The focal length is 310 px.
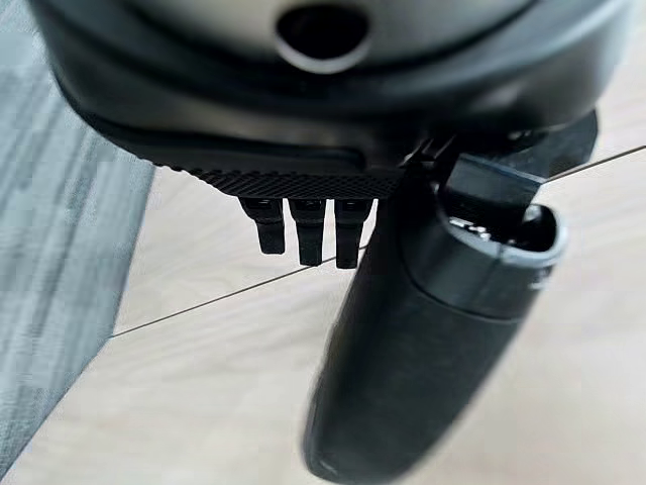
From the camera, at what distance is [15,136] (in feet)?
1.652

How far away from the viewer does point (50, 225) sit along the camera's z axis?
0.511 metres

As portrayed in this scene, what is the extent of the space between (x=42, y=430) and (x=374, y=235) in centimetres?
61.8

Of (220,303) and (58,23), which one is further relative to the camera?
(220,303)

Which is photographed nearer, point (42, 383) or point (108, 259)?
point (42, 383)

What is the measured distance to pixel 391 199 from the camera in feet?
0.220

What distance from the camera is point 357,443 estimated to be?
76 mm

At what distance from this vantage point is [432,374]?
0.062 m

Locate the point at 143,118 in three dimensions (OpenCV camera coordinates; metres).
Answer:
(-0.032, -0.023, 0.051)

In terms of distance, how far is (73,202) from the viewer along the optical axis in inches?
21.64

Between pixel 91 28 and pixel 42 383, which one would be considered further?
pixel 42 383

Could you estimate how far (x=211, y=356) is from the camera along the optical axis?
1.056 feet

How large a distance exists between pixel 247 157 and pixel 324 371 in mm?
57

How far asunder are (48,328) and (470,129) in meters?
0.641

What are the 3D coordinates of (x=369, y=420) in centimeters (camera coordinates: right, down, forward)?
(0.7, 3.9, 7.1)

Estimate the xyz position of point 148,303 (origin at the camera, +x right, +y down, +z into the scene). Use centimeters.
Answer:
(-29.1, 7.5, 46.8)

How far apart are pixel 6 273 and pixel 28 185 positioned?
15.6 cm

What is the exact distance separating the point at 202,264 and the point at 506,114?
0.442m

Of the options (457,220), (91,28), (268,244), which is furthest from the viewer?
(268,244)

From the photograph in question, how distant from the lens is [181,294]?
0.426m

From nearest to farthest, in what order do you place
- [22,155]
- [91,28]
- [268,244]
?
1. [91,28]
2. [268,244]
3. [22,155]

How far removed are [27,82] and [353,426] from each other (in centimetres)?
81.3

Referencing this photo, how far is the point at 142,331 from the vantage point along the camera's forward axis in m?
0.438
